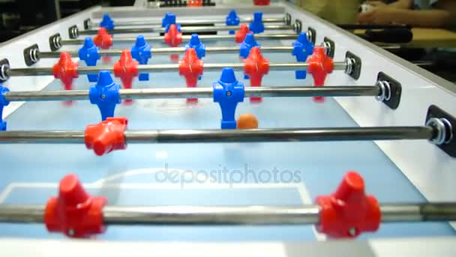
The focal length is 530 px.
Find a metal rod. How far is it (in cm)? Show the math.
Pixel: (156, 68)
Opposite edges: (6, 71), (345, 65)
Span in pixels = sqrt((345 - 6)^2 + (71 - 65)^2) = 339 px
Real span ≈ 68.0 cm
Distance = focal length * real span / span in pixels = 530 * 68.0 / 339 = 106.3 cm
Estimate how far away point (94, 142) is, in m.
0.730
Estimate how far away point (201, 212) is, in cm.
62.6
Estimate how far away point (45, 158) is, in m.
0.903
